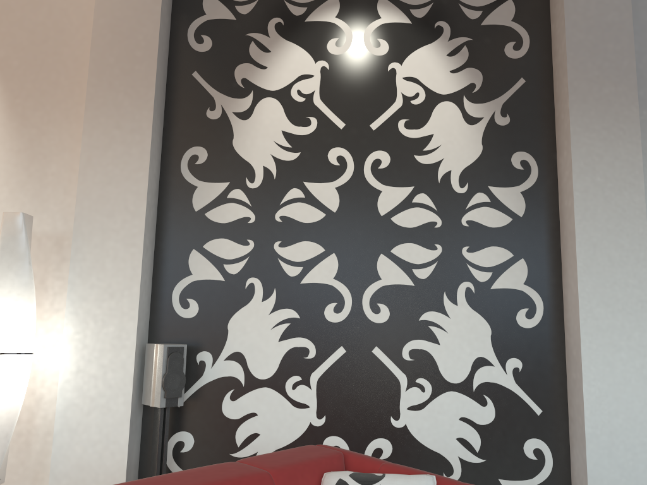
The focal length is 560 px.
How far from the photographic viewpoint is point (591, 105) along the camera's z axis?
3.23 meters

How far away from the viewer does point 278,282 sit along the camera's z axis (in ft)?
10.8

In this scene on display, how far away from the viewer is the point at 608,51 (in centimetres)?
328

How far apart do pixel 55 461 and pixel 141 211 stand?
1.39 metres

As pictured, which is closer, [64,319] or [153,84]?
[64,319]

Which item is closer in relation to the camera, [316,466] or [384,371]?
[316,466]

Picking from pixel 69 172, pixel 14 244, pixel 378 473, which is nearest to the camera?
pixel 378 473

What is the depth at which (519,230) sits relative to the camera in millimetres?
3322

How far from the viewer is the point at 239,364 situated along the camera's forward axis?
321 cm

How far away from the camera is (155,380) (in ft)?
9.72

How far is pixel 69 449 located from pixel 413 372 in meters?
1.90

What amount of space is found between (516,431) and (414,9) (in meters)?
2.62

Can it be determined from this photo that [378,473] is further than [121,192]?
No

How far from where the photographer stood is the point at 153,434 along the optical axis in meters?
2.99

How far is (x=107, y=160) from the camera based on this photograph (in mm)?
3198

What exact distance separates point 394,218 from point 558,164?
3.41ft

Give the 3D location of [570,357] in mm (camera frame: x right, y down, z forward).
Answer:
(1385, 647, 3144)

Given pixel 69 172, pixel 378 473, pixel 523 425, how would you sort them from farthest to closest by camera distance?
pixel 69 172 → pixel 523 425 → pixel 378 473

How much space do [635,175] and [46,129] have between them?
3.49 m

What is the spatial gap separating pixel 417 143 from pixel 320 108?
63cm

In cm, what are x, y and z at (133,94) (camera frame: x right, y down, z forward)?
(-111, -86, 326)

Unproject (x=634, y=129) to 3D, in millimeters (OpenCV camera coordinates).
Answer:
(1781, -646, 3207)

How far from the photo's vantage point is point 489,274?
328 cm
